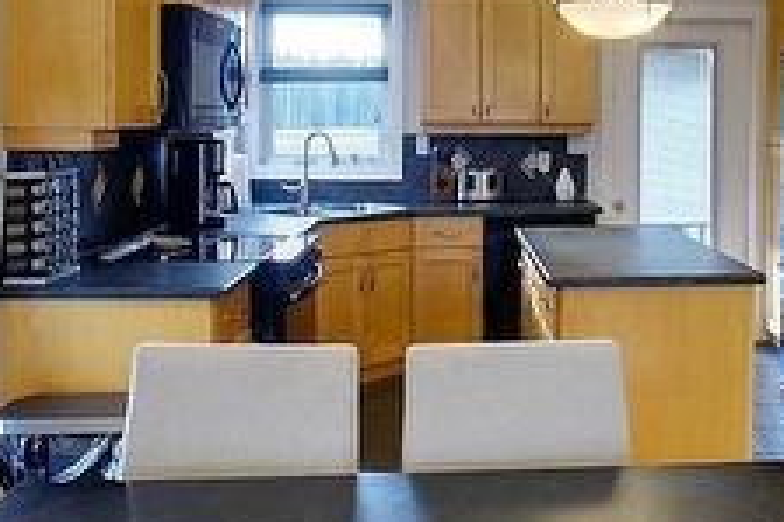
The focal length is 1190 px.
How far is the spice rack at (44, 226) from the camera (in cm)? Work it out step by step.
Endpoints: (38, 168), (38, 285)
Physical span ≈ 32.3 cm
Apparent span = 285 − 168 = 117 px
Distance = focal length × physical span / apparent span = 1190 × 32.3 / 117 = 328.5 cm
